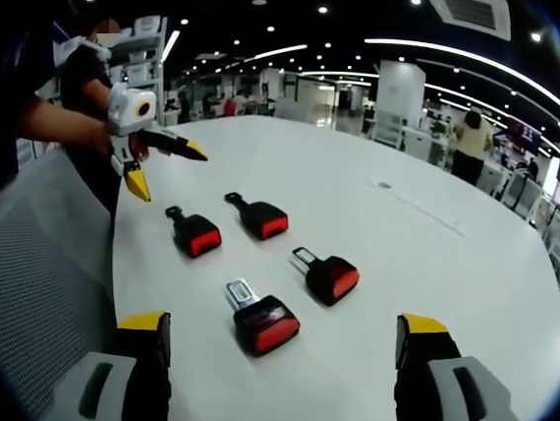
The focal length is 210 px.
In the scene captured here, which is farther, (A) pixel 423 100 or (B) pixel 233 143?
(A) pixel 423 100

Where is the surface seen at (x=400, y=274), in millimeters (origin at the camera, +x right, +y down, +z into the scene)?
(171, 90, 250)

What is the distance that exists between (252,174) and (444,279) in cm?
47.7

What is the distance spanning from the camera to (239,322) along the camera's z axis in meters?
0.167

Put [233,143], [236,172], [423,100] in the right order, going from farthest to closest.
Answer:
[423,100], [233,143], [236,172]

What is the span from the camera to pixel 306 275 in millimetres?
233

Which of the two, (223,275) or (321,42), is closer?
(223,275)

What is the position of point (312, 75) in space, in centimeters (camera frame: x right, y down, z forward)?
(107.3, -436.6, 566.1)

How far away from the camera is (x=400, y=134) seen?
271.0 centimetres

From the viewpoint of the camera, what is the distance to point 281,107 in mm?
1827

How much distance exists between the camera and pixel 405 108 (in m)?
4.011

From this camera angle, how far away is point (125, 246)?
26.7 cm

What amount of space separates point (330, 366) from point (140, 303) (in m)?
0.219

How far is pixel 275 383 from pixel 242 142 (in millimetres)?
839

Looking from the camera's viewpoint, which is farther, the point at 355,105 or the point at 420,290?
the point at 355,105

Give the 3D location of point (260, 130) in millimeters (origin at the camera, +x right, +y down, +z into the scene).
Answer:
(-105, -446, 1097)

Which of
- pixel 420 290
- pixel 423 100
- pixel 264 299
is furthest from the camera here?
pixel 423 100

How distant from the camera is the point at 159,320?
81 millimetres

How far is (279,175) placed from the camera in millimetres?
526

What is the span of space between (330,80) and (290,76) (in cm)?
132.0

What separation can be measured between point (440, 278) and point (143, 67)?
300.2 cm

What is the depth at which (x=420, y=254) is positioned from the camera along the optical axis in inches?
11.29

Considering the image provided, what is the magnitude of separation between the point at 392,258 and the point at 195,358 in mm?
291
